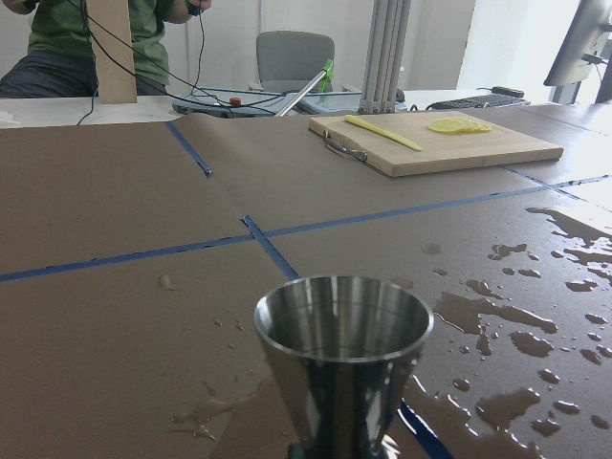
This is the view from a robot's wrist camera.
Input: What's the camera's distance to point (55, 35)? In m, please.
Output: Maybe 1.386 meters.
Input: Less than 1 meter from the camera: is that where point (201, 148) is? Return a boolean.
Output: true
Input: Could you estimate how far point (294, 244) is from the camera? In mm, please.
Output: 389 millimeters.
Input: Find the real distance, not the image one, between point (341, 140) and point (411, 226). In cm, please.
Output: It's about 25.2 centimeters.
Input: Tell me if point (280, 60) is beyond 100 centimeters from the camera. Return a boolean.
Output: true
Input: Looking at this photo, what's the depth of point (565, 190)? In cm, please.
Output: Roughly 56.3 centimeters.
